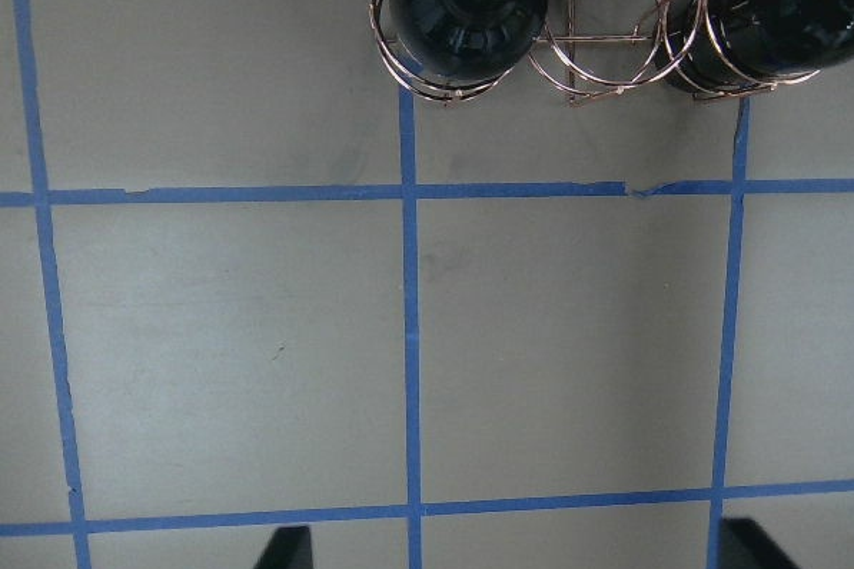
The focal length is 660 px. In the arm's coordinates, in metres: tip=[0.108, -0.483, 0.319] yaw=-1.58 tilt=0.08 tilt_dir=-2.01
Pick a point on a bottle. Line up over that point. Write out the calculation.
Bottle: pixel (468, 6)
Going straight down, the gripper lands at: (446, 317)
Gap right in the image ≈ 0.003 m
Gap up in the image ≈ 0.156 m
Image right, in the arm's axes = (cos(yaw), sin(yaw)) = (cos(-1.58), sin(-1.58)) = (-0.009, -1.000)
Image up, in the arm's axes = (-sin(yaw), cos(yaw)) = (1.000, -0.009)
Move = gap right × image right + gap up × image up = 0.003 × (-0.009, -1.000) + 0.156 × (1.000, -0.009) = (0.156, -0.004) m
New position = tip + move = (0.108, -0.483) + (0.156, -0.004) = (0.264, -0.487) m
Length of the move = √(0.156² + (-0.004)²) = 0.156 m
Lined up to begin with (within 0.02 m)? 0.156 ≥ 0.02, so no
